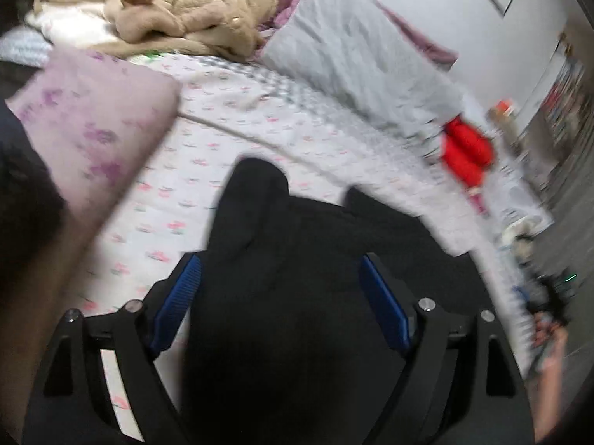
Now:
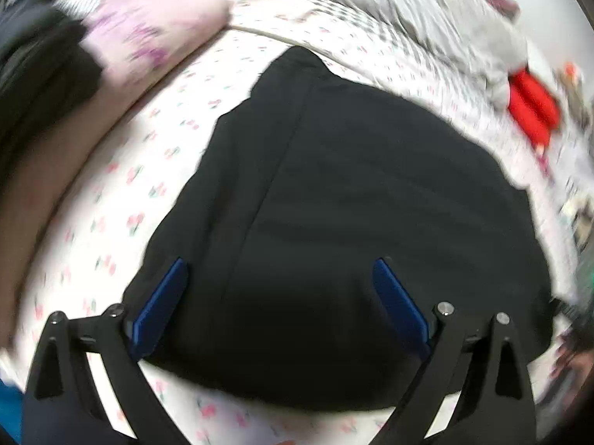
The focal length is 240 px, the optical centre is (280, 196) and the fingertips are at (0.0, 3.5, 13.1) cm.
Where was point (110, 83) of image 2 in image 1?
[69, 213]
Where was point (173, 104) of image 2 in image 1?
[134, 230]
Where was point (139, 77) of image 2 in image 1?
[97, 201]
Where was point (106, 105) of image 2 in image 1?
[70, 238]
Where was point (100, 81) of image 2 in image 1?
[60, 213]
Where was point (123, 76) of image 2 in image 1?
[81, 201]
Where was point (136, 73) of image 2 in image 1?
[93, 196]
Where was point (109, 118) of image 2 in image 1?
[75, 253]
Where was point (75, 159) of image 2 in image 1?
[52, 301]
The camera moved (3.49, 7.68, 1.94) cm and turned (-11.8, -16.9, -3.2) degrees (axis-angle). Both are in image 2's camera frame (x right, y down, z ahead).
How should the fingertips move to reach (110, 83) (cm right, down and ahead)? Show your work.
Same point in image 1: (69, 213)
Lens distortion: too large to triangulate
Estimated depth ≈ 16.3 cm
Right of the camera ≈ -16.0 cm
Down from the camera ≈ -10.6 cm
From the fingertips = (right, down, depth) − fingertips = (-16.0, -10.6, 16.3) − (0.0, 3.5, 13.1) = (-16.0, -14.1, 3.2) cm
Between the fingers? no
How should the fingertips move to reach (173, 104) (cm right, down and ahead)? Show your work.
Same point in image 1: (134, 230)
Lens distortion: too large to triangulate
Estimated depth ≈ 22.1 cm
Right of the camera ≈ -11.3 cm
Down from the camera ≈ -9.7 cm
From the fingertips = (right, down, depth) − fingertips = (-11.3, -9.7, 22.1) − (0.0, 3.5, 13.1) = (-11.3, -13.2, 9.0) cm
Between the fingers? no
